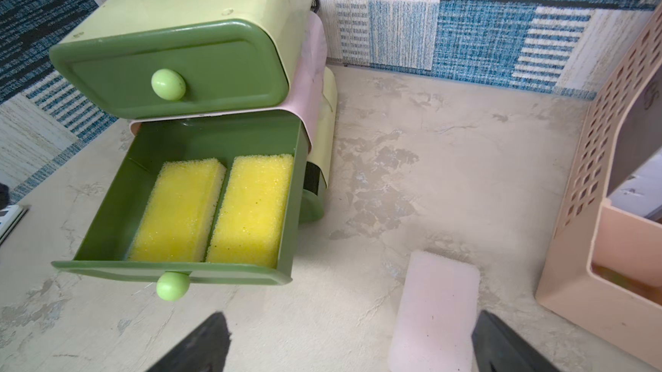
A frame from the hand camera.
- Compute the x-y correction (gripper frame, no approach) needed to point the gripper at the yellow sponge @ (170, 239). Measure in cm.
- 18.6 centimeters left, then 7.2 centimeters down
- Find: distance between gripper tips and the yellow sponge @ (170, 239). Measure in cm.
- 24.7 centimeters
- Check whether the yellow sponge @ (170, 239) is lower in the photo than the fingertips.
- no
